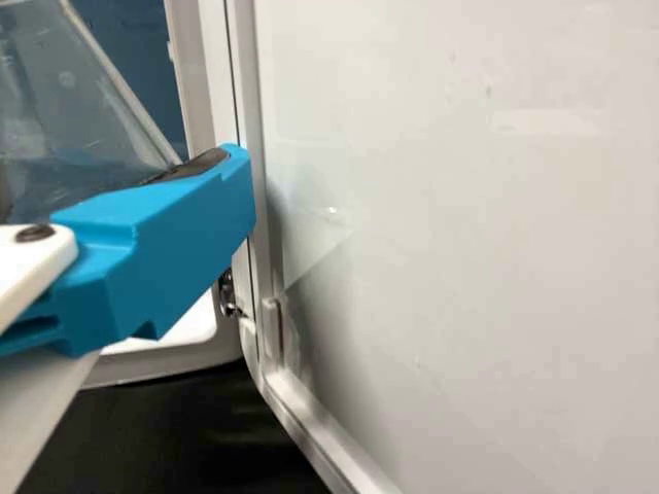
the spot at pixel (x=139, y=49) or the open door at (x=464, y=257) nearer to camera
the open door at (x=464, y=257)
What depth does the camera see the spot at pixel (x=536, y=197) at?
9.3 cm
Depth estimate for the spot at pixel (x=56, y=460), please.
23.8 cm
